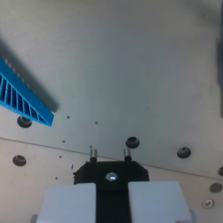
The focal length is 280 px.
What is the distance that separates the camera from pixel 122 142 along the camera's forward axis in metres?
0.365

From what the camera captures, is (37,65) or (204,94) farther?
(204,94)

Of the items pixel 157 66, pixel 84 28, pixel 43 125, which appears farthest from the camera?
pixel 43 125

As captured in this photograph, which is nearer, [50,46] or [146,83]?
[50,46]

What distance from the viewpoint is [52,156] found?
1.219 feet

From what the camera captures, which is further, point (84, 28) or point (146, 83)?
point (146, 83)

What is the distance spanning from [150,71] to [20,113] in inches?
6.07

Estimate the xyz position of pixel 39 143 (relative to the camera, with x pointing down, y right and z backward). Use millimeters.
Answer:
(42, -93, -363)

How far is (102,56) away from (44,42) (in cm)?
6.4

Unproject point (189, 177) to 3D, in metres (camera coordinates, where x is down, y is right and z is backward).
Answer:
(0.091, 0.107, -0.391)

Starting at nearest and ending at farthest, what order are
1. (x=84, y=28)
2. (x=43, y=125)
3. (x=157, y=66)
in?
(x=84, y=28) < (x=157, y=66) < (x=43, y=125)

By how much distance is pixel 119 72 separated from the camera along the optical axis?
1.069 feet

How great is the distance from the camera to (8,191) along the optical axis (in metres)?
0.394

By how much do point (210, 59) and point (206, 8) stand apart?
0.055 meters

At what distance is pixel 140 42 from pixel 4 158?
0.748 feet

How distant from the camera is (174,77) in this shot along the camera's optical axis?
13.02 inches

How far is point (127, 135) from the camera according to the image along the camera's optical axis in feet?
1.184

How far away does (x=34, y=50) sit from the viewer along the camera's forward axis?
1.027ft

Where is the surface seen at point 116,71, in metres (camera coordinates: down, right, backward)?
(-0.046, 0.006, -0.326)

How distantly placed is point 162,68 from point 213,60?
0.185ft

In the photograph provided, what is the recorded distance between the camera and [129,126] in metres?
0.356

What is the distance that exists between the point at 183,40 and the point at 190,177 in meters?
0.187

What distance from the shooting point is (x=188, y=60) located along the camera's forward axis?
323 millimetres
